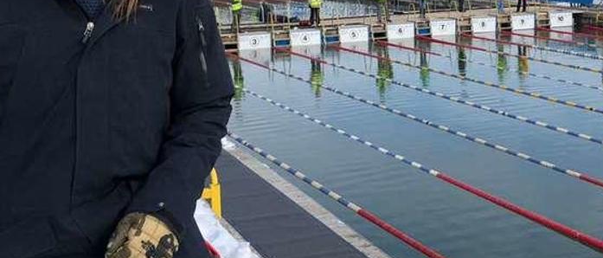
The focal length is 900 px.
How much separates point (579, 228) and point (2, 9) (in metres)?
7.62

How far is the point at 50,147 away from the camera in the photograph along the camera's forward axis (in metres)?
1.71

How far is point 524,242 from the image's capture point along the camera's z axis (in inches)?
325

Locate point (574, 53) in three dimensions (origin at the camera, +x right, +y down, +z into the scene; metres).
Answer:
(6.32, -1.74, 20.36)

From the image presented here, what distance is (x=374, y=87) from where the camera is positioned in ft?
55.9

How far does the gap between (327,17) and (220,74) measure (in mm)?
27165

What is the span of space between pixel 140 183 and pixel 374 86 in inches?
609

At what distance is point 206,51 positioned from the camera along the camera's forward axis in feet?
6.11

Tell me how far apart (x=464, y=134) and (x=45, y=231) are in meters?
11.0

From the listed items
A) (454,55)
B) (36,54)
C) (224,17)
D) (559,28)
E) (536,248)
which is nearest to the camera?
(36,54)

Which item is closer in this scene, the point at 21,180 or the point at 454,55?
the point at 21,180

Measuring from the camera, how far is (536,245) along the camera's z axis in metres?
8.18

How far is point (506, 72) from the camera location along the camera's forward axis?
59.1 feet

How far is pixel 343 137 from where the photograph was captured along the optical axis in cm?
1289

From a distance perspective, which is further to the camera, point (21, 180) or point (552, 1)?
point (552, 1)

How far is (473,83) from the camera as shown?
16805mm

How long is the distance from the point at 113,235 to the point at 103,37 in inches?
14.6

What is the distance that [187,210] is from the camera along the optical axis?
5.97 ft

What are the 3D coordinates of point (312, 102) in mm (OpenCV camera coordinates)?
(200, -461, 15757)

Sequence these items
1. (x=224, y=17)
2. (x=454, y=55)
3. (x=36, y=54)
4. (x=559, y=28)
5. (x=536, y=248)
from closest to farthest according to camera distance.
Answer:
1. (x=36, y=54)
2. (x=536, y=248)
3. (x=454, y=55)
4. (x=559, y=28)
5. (x=224, y=17)

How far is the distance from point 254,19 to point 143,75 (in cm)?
2788

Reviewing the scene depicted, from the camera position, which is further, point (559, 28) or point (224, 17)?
point (224, 17)

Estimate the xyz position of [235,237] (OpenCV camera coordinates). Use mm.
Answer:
(-428, 714, 6045)
